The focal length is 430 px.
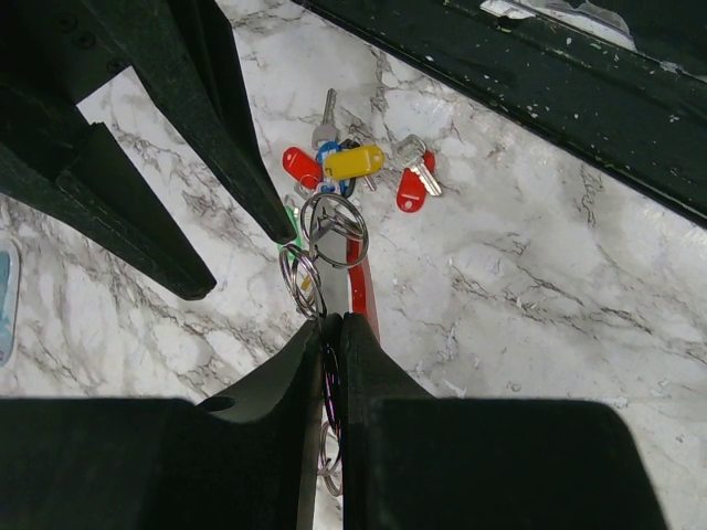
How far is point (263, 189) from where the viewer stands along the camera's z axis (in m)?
0.118

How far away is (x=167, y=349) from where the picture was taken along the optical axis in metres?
0.435

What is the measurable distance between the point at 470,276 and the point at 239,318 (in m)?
0.212

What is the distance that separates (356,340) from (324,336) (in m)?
0.011

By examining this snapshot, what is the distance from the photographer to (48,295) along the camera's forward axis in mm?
525

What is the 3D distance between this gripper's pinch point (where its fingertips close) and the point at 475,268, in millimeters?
184

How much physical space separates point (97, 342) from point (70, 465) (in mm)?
531

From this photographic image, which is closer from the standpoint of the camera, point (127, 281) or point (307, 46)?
point (307, 46)

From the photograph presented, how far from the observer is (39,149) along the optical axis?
9.9 cm

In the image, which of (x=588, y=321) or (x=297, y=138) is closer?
(x=588, y=321)

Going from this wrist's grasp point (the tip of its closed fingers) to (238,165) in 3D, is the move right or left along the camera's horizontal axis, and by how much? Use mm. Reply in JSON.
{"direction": "left", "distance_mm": 24}

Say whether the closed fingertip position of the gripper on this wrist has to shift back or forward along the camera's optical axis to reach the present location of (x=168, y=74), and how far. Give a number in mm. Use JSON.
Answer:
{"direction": "back", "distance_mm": 54}

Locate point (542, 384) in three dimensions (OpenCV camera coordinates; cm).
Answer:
(12.3, 7.6, 28.7)

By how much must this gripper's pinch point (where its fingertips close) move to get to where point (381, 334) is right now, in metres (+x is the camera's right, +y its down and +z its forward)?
(0.026, 0.030, 0.187)

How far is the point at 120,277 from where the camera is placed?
0.469m

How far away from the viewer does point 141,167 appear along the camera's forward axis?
0.462m

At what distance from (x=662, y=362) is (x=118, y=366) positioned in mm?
491

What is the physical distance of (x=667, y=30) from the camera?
262 millimetres

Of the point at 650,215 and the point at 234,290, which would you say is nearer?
the point at 650,215

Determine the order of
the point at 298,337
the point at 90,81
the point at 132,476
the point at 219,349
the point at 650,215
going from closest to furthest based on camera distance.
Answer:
1. the point at 132,476
2. the point at 298,337
3. the point at 90,81
4. the point at 650,215
5. the point at 219,349

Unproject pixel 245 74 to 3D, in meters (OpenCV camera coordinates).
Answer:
(-0.105, -0.185, 0.405)

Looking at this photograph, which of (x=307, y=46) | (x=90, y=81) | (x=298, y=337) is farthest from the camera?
(x=307, y=46)

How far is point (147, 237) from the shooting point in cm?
11.7

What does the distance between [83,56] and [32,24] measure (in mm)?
16

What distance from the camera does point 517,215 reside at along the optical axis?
0.298 metres

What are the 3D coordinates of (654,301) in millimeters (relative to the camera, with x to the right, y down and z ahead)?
(181, 19, 262)

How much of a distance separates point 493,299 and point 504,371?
1.96 inches
